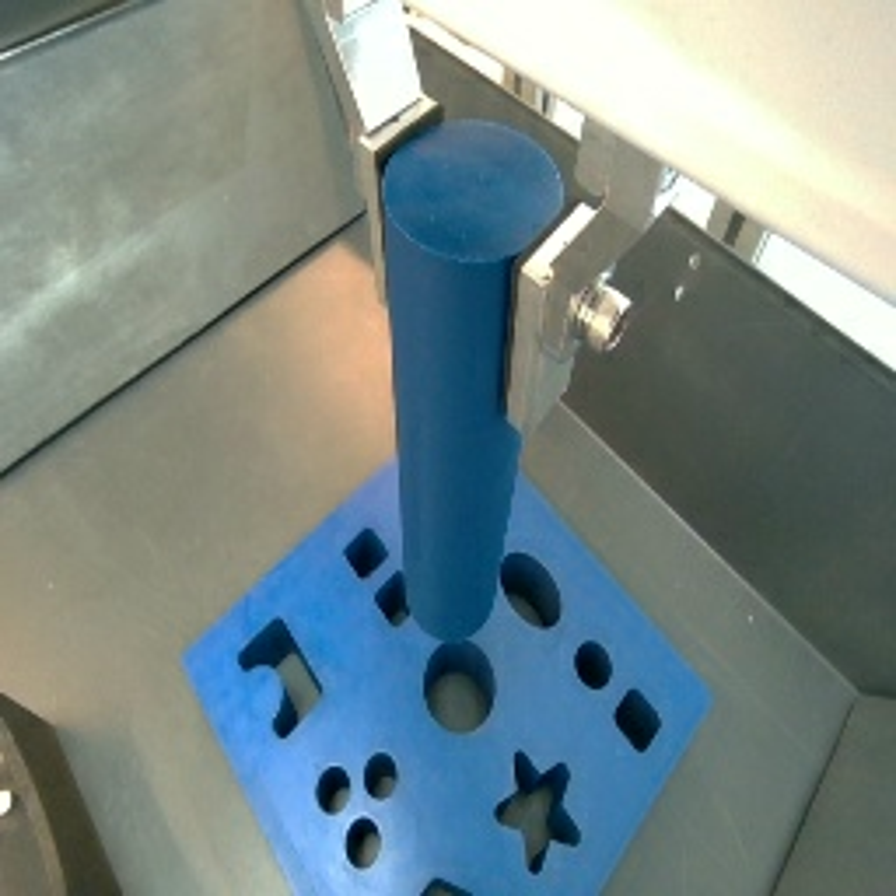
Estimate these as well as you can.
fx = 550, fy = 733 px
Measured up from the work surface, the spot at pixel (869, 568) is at 0.071 m.
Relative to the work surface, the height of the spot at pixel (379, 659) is 0.049 m.
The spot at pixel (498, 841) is 0.050 m above the work surface.
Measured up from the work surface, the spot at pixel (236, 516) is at 0.000 m.
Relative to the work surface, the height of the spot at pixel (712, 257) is 0.153 m.
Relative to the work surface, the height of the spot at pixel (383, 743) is 0.050 m.
